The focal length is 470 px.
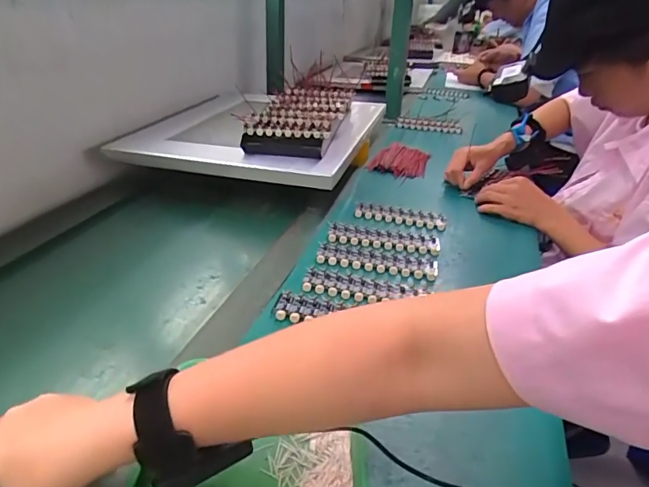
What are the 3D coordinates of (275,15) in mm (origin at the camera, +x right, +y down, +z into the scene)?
(-154, -711, 1447)

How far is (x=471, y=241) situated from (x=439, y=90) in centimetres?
107.5

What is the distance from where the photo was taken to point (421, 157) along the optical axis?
37.34 inches

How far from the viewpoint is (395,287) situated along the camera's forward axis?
1.856ft

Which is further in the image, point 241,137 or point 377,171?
point 377,171

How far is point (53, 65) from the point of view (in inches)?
29.68

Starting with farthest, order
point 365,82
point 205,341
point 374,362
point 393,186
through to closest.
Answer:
point 365,82 → point 393,186 → point 205,341 → point 374,362

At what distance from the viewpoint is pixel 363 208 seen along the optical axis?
29.37 inches

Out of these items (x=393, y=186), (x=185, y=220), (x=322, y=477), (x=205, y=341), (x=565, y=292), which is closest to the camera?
(x=565, y=292)

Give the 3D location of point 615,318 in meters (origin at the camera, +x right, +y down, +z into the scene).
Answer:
(0.126, 0.033, 0.207)

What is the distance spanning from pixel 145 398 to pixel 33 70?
0.677 meters

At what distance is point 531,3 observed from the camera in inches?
56.75

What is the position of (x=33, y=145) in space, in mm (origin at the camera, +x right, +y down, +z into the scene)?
(-484, -163, 757)

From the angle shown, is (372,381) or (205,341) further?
(205,341)

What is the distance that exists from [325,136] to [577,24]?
0.367 metres

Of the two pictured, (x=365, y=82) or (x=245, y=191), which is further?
(x=365, y=82)

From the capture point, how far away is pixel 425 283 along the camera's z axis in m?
0.583

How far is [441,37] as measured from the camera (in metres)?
2.156

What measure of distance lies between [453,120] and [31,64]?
88.5cm

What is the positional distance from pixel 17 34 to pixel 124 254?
35.4 centimetres

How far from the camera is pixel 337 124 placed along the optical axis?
2.827ft

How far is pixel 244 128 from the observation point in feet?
2.600

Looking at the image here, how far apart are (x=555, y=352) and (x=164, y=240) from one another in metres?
0.646
